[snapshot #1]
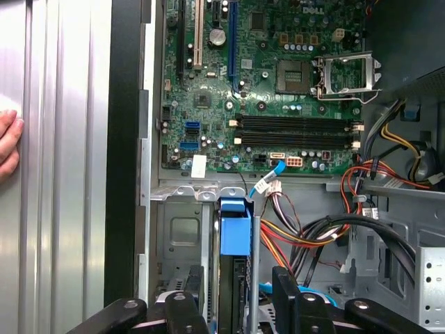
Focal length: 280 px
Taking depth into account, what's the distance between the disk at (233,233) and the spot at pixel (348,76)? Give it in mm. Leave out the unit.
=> 266
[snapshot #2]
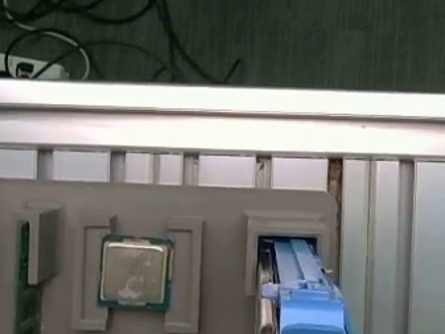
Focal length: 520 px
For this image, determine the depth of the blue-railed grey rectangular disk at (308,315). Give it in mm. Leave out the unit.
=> 139
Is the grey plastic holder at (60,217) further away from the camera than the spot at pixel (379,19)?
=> No
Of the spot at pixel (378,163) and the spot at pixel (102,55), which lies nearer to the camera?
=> spot at pixel (378,163)
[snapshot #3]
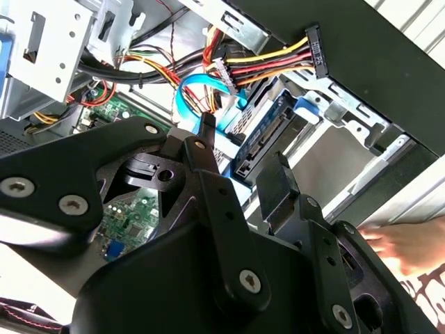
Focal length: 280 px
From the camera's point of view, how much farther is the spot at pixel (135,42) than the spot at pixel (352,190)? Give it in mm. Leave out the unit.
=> 109
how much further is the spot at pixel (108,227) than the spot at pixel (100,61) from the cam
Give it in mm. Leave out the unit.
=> 167
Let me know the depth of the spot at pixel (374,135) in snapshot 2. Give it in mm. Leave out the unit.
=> 285
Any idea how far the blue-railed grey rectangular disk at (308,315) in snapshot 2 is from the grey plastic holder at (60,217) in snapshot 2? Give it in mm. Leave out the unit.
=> 182
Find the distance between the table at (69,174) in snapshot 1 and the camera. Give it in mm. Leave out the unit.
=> 348
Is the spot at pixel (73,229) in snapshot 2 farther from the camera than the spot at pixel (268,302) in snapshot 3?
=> Yes
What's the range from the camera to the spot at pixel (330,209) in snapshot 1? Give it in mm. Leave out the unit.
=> 354
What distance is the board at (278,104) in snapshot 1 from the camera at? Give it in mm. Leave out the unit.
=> 340
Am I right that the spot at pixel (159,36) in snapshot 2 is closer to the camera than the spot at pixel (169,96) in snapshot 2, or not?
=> No
